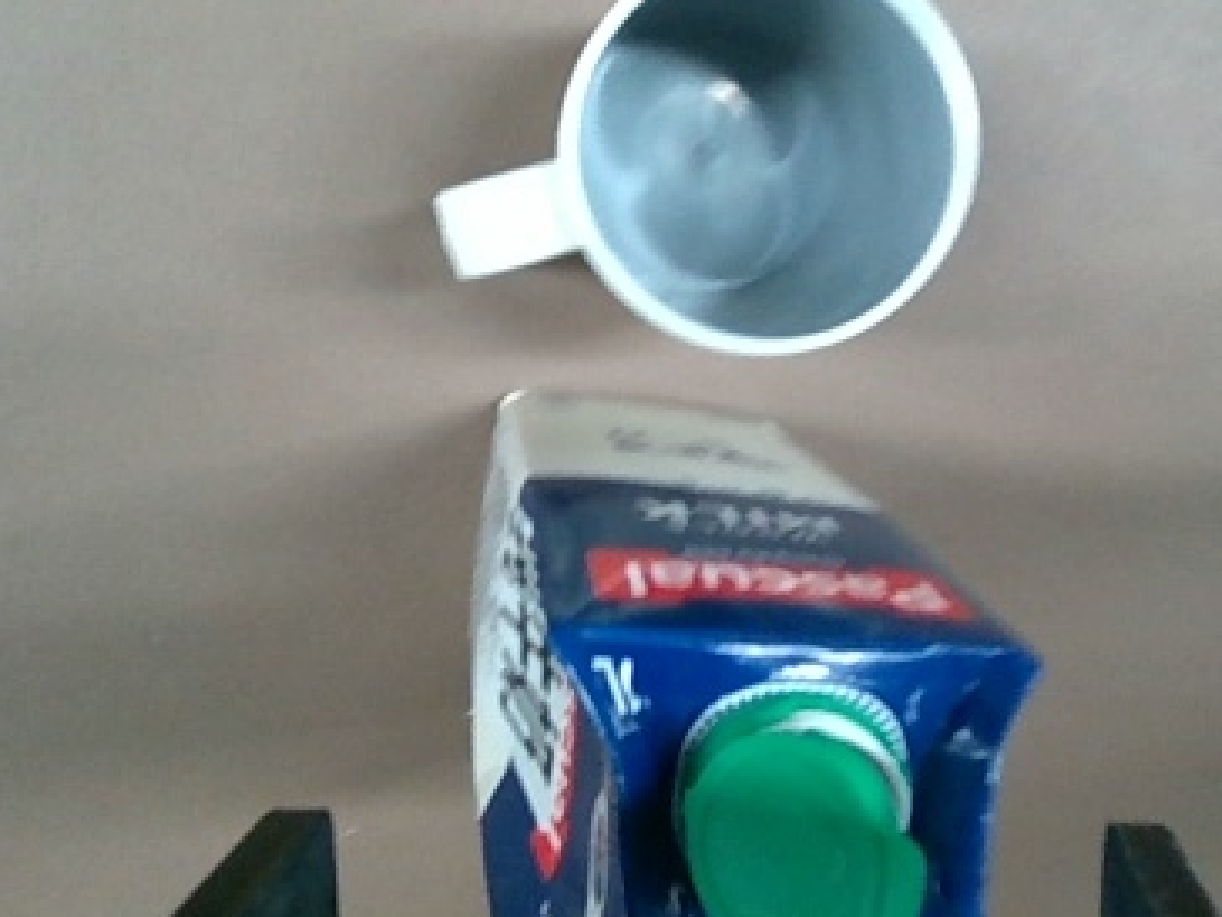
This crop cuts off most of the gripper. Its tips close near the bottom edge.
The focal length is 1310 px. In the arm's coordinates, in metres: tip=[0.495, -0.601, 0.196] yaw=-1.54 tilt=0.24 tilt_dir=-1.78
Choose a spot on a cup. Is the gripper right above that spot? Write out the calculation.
Cup: pixel (763, 146)
Where the gripper would land: (721, 892)
Error right in the image ≈ 0.048 m
Error up in the image ≈ 0.103 m
Image right, in the arm's axes = (cos(yaw), sin(yaw)) = (cos(-1.54), sin(-1.54)) = (0.031, -1.000)
Image up, in the arm's axes = (-sin(yaw), cos(yaw)) = (1.000, 0.031)
Move = error right × image right + error up × image up = 0.048 × (0.031, -1.000) + 0.103 × (1.000, 0.031) = (0.104, -0.045) m
Target = tip + move = (0.495, -0.601) + (0.104, -0.045) = (0.599, -0.646) m
Length of the move = √(0.104² + (-0.045)²) = 0.113 m
Lined up (within 0.02 m)? 0.113 ≥ 0.02, so no
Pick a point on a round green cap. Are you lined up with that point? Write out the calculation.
Round green cap: pixel (800, 831)
Where the gripper would land: (721, 892)
Error right in the image ≈ 0.008 m
Error up in the image ≈ 0.012 m
Image right, in the arm's axes = (cos(yaw), sin(yaw)) = (cos(-1.54), sin(-1.54)) = (0.031, -1.000)
Image up, in the arm's axes = (-sin(yaw), cos(yaw)) = (1.000, 0.031)
Move = error right × image right + error up × image up = 0.008 × (0.031, -1.000) + 0.012 × (1.000, 0.031) = (0.012, -0.008) m
Target = tip + move = (0.495, -0.601) + (0.012, -0.008) = (0.507, -0.609) m
Length of the move = √(0.012² + (-0.008)²) = 0.014 m
Lined up (within 0.02 m)? 0.014 < 0.02, so yes
